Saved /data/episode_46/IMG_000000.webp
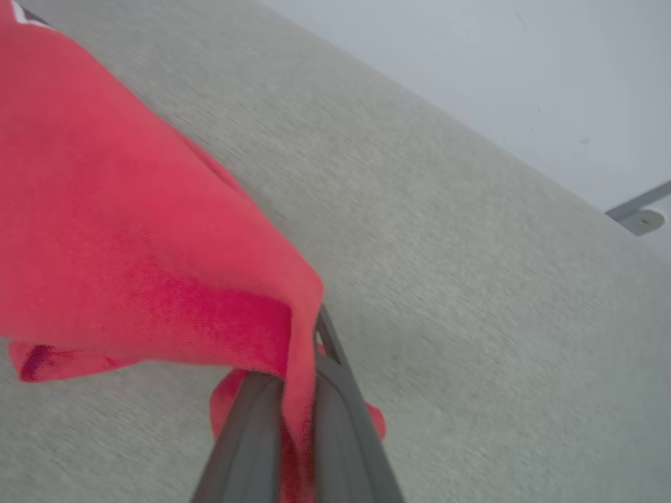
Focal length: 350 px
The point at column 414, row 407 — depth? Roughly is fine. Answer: 20cm
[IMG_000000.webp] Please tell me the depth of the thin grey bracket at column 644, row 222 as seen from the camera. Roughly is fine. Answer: 56cm
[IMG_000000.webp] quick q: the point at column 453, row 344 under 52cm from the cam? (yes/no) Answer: yes
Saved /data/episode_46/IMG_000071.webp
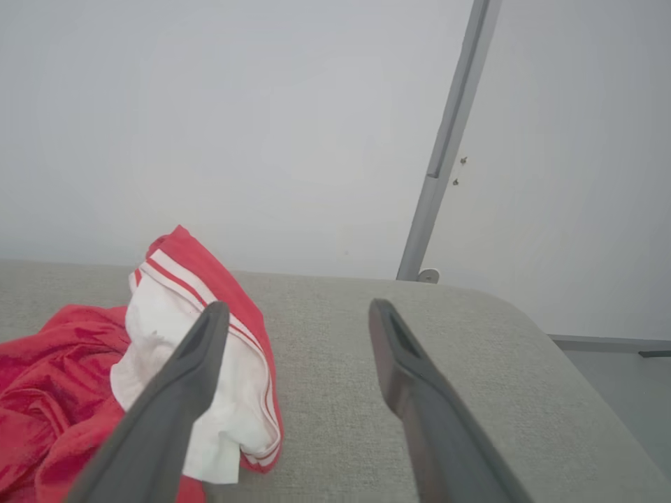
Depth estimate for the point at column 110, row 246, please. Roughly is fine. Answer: 55cm
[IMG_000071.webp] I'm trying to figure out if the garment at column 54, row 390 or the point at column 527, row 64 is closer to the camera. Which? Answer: the garment at column 54, row 390
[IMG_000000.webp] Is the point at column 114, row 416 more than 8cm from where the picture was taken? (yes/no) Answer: yes
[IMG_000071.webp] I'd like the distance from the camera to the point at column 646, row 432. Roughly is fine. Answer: 78cm
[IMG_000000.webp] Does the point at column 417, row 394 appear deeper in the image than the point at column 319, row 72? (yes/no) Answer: no
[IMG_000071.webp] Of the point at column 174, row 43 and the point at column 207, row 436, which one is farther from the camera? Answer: the point at column 174, row 43
